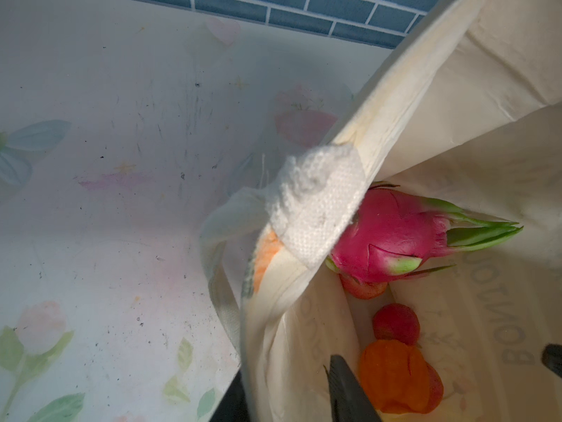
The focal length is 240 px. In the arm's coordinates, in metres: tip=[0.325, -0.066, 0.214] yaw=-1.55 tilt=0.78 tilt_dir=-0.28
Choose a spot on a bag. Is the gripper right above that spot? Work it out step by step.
Bag: pixel (527, 293)
Spot straight below the gripper: (245, 320)
Gap right in the picture ≈ 0.227 m
Gap up in the picture ≈ 0.024 m
Picture right, in the arm's axes = (cos(yaw), sin(yaw)) = (cos(-1.55), sin(-1.55)) = (0.021, -1.000)
Picture up, in the arm's axes = (-sin(yaw), cos(yaw)) = (1.000, 0.021)
Move = gap right × picture right + gap up × picture up = 0.227 × (0.021, -1.000) + 0.024 × (1.000, 0.021) = (0.029, -0.226) m
New position = tip + move = (0.325, -0.066) + (0.029, -0.226) = (0.354, -0.292) m
Length of the move = √(0.029² + (-0.226)²) = 0.228 m
Lined up (within 0.02 m)? 0.228 ≥ 0.02, so no
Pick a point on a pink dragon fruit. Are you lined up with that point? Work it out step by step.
Pink dragon fruit: pixel (403, 229)
Spot straight below the gripper: (245, 320)
Gap right in the picture ≈ 0.101 m
Gap up in the picture ≈ 0.070 m
Picture right, in the arm's axes = (cos(yaw), sin(yaw)) = (cos(-1.55), sin(-1.55)) = (0.021, -1.000)
Picture up, in the arm's axes = (-sin(yaw), cos(yaw)) = (1.000, 0.021)
Move = gap right × picture right + gap up × picture up = 0.101 × (0.021, -1.000) + 0.070 × (1.000, 0.021) = (0.072, -0.100) m
New position = tip + move = (0.325, -0.066) + (0.072, -0.100) = (0.397, -0.166) m
Length of the move = √(0.072² + (-0.100)²) = 0.123 m
Lined up (within 0.02 m)? 0.123 ≥ 0.02, so no
